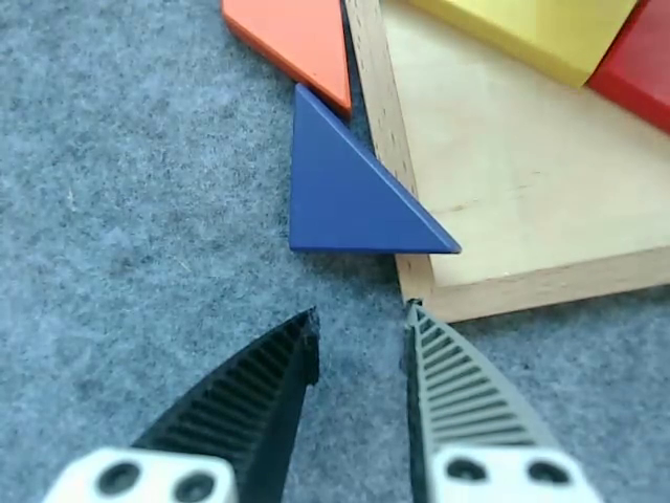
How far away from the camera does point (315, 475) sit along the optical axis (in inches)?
5.17

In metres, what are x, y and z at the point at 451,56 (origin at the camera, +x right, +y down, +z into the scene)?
(0.034, -0.057, 0.138)

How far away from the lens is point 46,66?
153 millimetres

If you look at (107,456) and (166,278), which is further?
(166,278)

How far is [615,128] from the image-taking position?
13.2cm

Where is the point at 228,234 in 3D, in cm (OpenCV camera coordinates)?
(-3.2, -0.5, 14.1)

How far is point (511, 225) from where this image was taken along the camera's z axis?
132 millimetres

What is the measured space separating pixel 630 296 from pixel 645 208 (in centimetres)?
2.4

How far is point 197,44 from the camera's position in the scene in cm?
14.8

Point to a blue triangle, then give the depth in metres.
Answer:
(347, 198), 0.123 metres

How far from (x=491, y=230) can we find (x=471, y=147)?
0.024 meters

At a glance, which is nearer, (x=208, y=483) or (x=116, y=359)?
(x=208, y=483)

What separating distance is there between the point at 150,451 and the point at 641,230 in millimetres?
129

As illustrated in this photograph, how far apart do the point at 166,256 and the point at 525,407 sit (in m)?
0.105

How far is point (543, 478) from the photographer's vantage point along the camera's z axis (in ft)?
0.238

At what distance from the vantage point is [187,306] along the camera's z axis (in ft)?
0.460

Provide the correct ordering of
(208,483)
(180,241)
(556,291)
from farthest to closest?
(180,241)
(556,291)
(208,483)

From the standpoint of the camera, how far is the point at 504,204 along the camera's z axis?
0.435 feet
